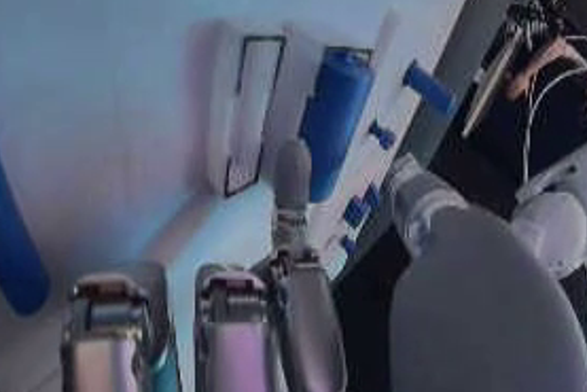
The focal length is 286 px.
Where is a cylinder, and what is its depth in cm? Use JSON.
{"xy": [329, 115], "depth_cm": 11.7}
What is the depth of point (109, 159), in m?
0.071
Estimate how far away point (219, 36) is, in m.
0.081
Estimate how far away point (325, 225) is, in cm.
26.2
